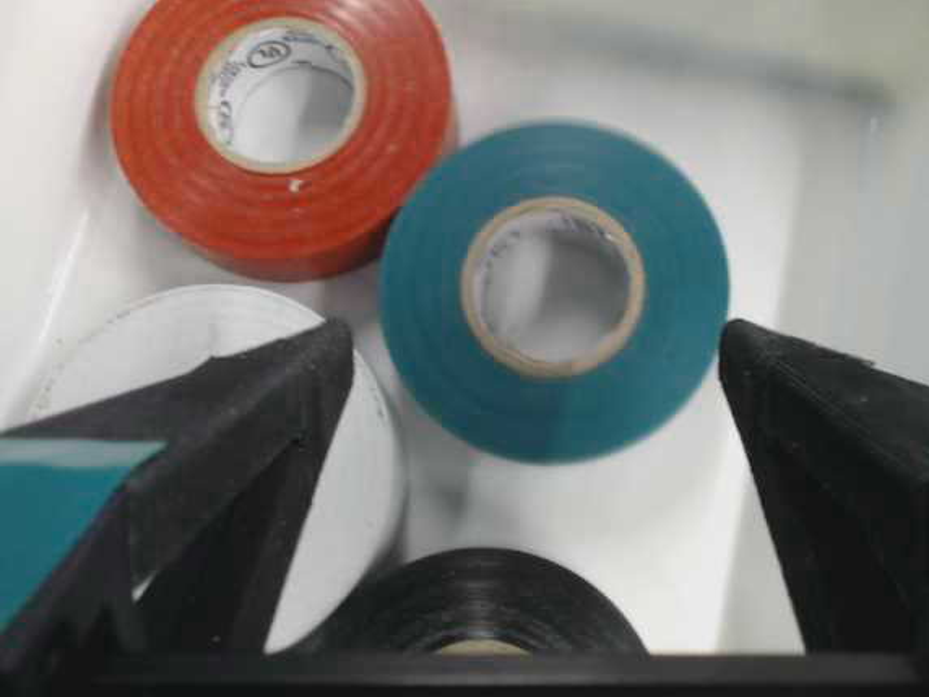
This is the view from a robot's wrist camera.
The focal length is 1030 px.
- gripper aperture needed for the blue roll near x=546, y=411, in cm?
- It measures about 7.0 centimetres.
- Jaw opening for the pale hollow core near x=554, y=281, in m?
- It's about 0.036 metres across.
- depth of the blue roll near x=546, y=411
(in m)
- About 0.204 metres.
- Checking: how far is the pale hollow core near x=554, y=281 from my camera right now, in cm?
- Roughly 21.9 centimetres.
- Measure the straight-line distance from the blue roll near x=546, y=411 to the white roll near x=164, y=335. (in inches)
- approx 3.0 inches
